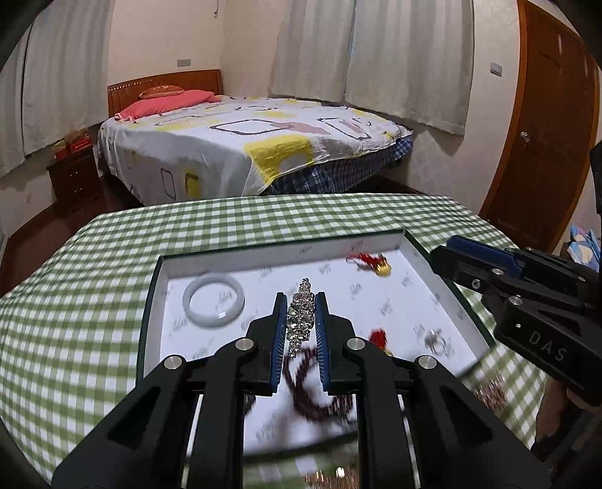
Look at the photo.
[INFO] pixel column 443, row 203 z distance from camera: 54 cm
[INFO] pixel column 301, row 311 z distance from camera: 13 cm
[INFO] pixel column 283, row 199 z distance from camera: 46 cm
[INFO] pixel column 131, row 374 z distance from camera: 15 cm
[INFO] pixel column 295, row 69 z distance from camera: 158 cm
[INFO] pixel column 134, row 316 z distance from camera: 20 cm
